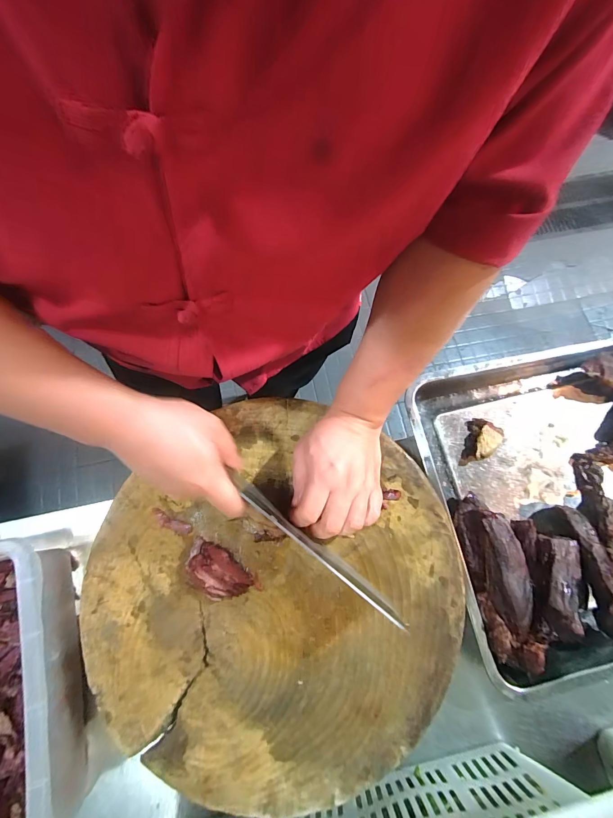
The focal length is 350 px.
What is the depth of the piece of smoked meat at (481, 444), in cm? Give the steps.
Opposite edges: (477, 418), (477, 461)
True size ≈ 6.1 cm
Size in the image = 461 - 418 = 43 px
Distance from the camera = focal length · true size / size in the image = 350 · 6.1 / 43 = 49.7 cm
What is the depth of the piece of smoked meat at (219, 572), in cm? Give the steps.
Opposite edges: (193, 544), (252, 586)
True size ≈ 7.9 cm
Size in the image = √((252 - 193)² + (586 - 544)²) = 72 px
Distance from the camera = focal length · true size / size in the image = 350 · 7.9 / 72 = 38.4 cm
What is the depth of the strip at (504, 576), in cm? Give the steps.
Opposite edges: (501, 515), (513, 633)
True size ≈ 14.0 cm
Size in the image = √((513 - 501)² + (633 - 515)²) = 119 px
Distance from the camera = focal length · true size / size in the image = 350 · 14.0 / 119 = 41.2 cm
